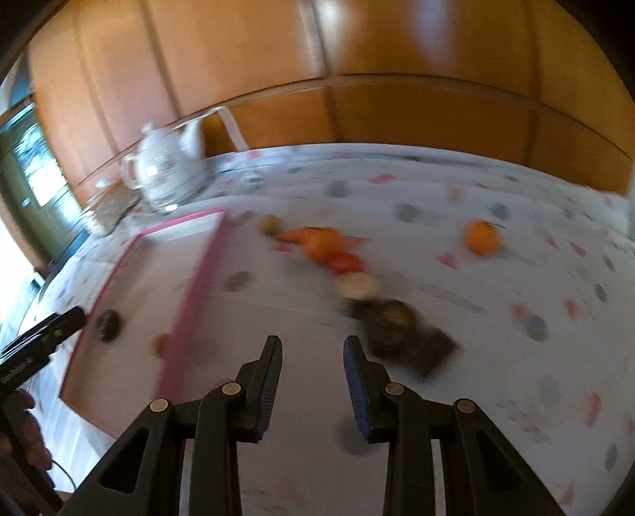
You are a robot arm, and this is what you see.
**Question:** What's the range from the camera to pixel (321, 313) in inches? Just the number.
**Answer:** 8.2

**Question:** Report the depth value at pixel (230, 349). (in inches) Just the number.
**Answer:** 7.7

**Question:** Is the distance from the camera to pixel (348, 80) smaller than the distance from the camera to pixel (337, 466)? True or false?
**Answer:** False.

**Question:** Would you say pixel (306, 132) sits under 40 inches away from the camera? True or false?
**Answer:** True.

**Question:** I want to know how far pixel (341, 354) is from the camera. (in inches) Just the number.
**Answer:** 7.1

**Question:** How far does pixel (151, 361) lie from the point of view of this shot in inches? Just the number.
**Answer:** 7.7

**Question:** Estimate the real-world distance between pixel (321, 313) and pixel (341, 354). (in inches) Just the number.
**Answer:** 1.7

